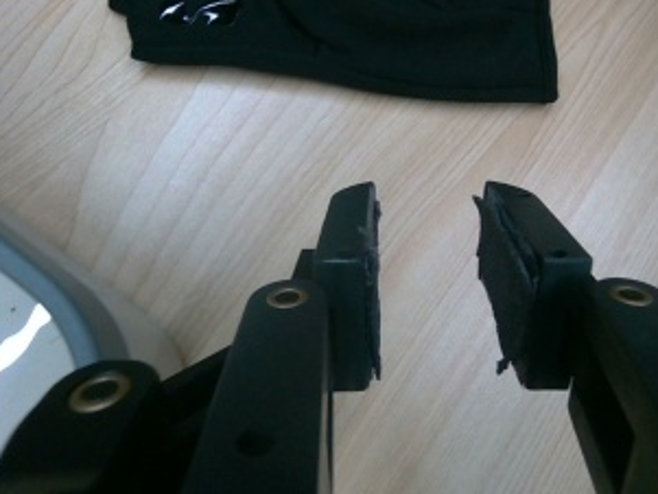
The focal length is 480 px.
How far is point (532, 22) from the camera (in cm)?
21.2
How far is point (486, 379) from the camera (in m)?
0.19
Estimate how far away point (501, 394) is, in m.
0.18
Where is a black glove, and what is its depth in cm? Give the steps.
Location: (433, 33)
Endpoints: (132, 36), (551, 36)
Span in pixels = 551 - 132 = 419 px
Physical span ≈ 17.6 cm
Distance = focal length · physical span / span in pixels = 480 · 17.6 / 419 = 20.2 cm
